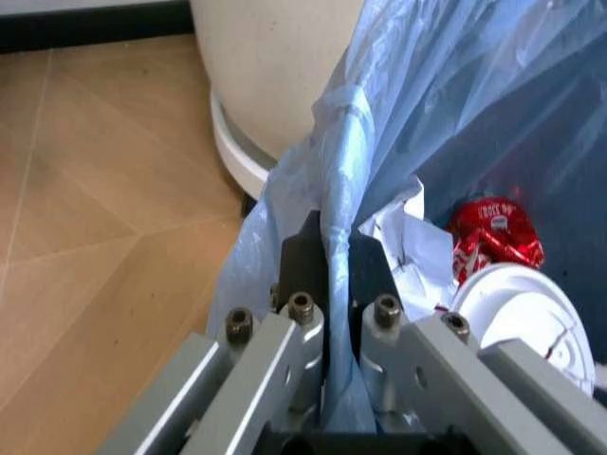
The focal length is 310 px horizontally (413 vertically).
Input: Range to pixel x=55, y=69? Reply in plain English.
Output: The distance between the lens and pixel x=55, y=69 is 69.7 centimetres.
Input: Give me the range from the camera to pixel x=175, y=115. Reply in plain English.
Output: In this image, the depth of pixel x=175, y=115 is roughly 66.3 centimetres.
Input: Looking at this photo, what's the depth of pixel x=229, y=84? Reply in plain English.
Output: Pixel x=229, y=84 is at a depth of 39.3 centimetres.
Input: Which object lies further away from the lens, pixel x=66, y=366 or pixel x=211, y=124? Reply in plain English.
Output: Between pixel x=66, y=366 and pixel x=211, y=124, the more distant from the lens is pixel x=211, y=124.
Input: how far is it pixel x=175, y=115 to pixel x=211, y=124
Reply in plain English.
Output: Between pixel x=175, y=115 and pixel x=211, y=124, the distance is 7.9 centimetres.
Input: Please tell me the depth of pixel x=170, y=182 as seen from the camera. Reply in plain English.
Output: The distance from the camera to pixel x=170, y=182 comes out to 58.8 centimetres.
